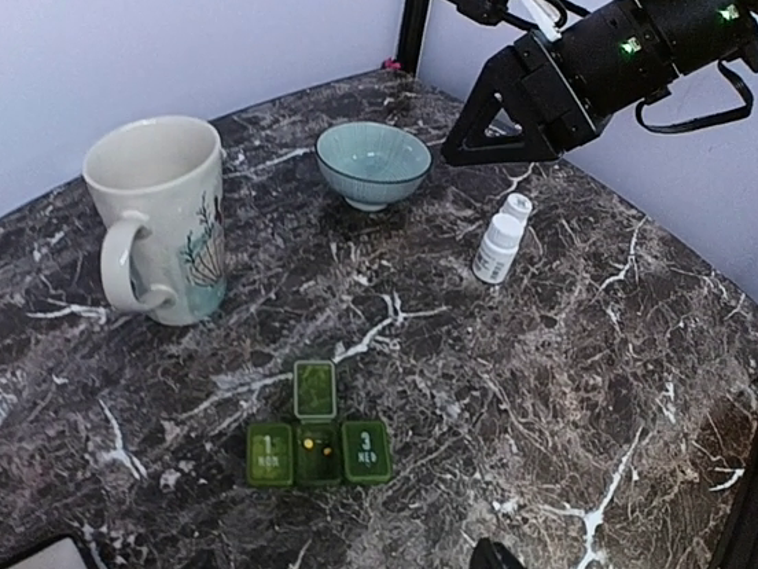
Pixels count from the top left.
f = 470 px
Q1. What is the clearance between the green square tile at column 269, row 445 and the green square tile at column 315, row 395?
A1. 10 mm

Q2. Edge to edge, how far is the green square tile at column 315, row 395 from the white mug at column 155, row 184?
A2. 83 mm

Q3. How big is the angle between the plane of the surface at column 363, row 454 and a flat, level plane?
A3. 2°

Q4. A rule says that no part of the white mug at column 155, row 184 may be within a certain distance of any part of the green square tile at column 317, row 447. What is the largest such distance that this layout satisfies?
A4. 108 mm

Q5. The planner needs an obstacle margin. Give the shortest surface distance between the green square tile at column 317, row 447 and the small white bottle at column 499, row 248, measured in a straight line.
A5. 201 mm

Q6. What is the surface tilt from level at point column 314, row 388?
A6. 15°

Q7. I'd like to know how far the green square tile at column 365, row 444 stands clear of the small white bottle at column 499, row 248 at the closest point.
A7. 182 mm

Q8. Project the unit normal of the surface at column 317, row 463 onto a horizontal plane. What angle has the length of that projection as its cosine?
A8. 74°

